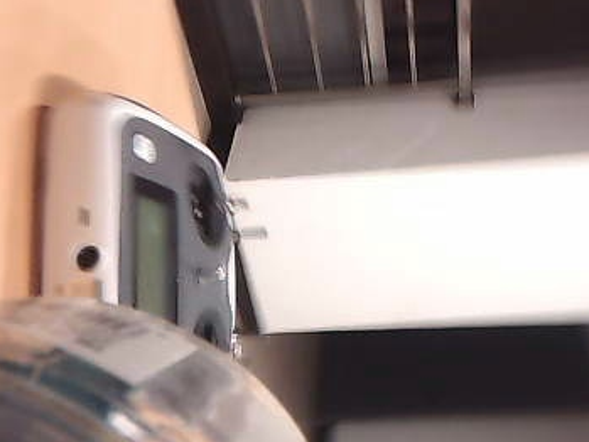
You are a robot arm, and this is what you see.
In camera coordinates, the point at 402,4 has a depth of 10.7 feet.
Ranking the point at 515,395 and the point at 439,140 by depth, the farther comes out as the point at 515,395.
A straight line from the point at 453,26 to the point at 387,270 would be 3.6 feet long.
